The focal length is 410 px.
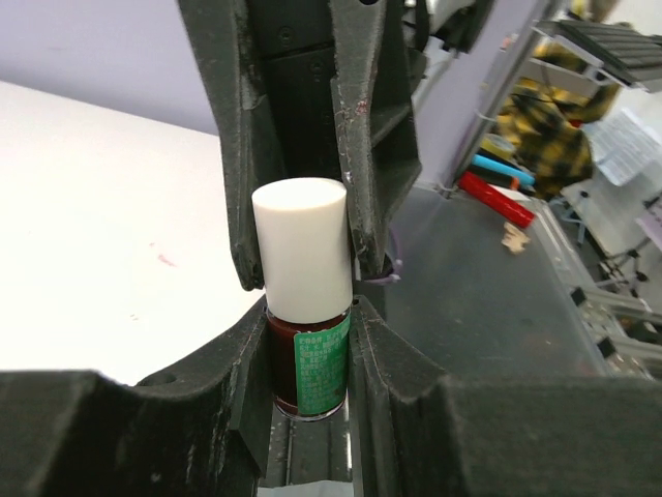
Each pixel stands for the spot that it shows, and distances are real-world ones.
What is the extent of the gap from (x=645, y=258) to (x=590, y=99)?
1.62 meters

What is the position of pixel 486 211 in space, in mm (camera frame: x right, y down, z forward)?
(334, -91, 883)

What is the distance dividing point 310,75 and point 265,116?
32mm

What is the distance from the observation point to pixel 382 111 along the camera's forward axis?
15.1 centimetres

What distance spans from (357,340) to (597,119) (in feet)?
4.82

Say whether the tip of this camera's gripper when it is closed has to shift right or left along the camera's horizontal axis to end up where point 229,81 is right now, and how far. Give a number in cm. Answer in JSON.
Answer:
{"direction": "left", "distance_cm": 2.4}

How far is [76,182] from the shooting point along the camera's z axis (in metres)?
0.60

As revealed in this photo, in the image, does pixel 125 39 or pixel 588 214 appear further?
pixel 588 214

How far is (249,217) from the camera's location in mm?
106

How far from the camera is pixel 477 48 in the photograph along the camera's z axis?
27.73 inches

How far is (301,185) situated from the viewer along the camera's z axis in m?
0.10

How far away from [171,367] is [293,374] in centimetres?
3.6

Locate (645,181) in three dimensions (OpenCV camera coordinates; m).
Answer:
(1.884, -0.433, 2.415)

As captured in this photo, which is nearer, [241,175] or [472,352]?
[241,175]

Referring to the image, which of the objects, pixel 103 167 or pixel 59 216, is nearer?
pixel 59 216

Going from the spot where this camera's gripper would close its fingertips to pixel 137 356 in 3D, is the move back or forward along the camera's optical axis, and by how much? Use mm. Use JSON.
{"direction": "forward", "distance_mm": 292}

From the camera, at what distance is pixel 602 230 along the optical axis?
105.51 inches

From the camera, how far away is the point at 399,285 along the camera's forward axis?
64.2 cm

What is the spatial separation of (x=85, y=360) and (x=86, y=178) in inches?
12.35

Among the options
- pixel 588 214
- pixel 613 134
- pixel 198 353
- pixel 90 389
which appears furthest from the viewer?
pixel 588 214

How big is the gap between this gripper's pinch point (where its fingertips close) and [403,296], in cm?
49.4

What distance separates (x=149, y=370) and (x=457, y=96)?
68.7cm

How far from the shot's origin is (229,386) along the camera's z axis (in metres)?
0.07

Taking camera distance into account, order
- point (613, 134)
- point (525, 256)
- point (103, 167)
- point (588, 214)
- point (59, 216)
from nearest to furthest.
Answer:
1. point (59, 216)
2. point (103, 167)
3. point (525, 256)
4. point (613, 134)
5. point (588, 214)

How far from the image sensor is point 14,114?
66.3 centimetres

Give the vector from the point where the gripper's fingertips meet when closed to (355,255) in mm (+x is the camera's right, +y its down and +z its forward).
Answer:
(12, -18, -40)

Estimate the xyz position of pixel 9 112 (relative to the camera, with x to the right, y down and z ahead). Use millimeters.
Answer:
(-537, -234, 664)
